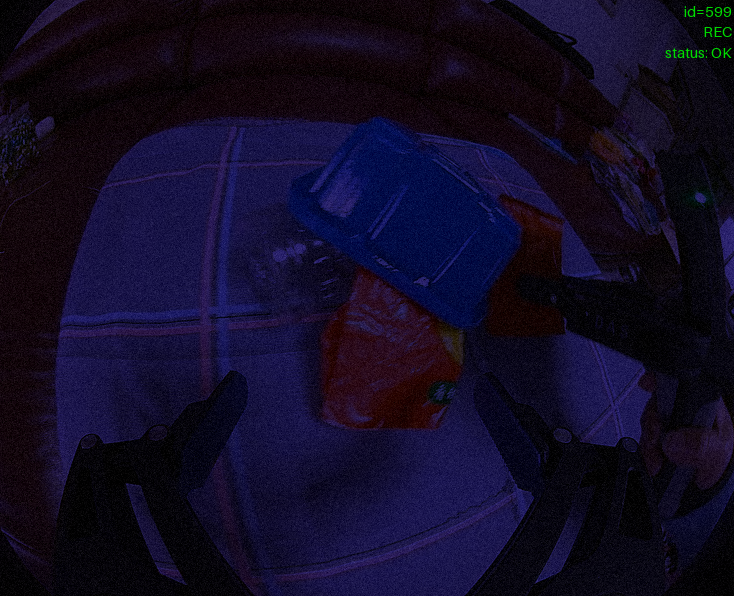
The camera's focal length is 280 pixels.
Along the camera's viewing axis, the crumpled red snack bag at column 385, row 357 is 13 centimetres out.
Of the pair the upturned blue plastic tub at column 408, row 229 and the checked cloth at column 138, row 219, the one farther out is the checked cloth.
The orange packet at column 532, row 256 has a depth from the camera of 18 centimetres.
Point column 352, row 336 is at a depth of 13 centimetres.
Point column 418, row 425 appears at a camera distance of 14 centimetres.
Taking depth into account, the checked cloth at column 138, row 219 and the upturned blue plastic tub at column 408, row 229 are 22 centimetres apart.
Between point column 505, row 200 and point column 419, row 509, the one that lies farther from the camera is point column 505, row 200.
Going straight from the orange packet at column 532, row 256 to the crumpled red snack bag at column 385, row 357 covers 14 centimetres.
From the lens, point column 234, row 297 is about 16 centimetres away.
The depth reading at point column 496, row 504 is 13 centimetres.
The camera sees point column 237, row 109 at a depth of 41 centimetres.
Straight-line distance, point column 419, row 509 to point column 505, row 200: 22 centimetres.
